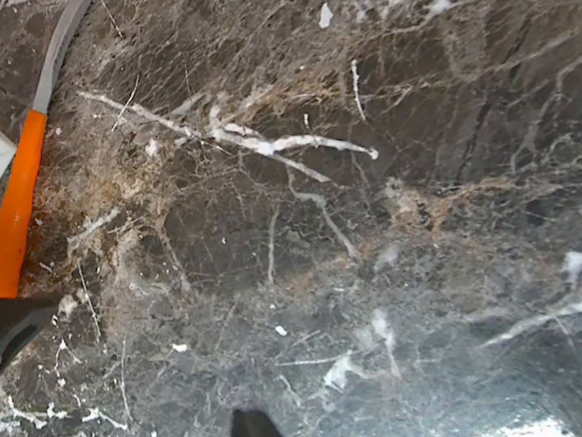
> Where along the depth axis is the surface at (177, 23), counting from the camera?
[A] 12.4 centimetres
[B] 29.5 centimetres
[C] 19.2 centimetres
B
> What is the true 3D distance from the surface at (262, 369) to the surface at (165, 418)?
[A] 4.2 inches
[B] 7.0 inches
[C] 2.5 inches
C
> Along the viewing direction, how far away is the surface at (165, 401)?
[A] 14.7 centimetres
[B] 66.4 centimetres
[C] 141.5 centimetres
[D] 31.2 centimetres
D
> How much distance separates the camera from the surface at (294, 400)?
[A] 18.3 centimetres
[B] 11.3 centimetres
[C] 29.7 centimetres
C
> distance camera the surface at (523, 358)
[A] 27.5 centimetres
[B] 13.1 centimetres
A
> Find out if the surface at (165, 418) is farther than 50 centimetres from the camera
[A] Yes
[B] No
B
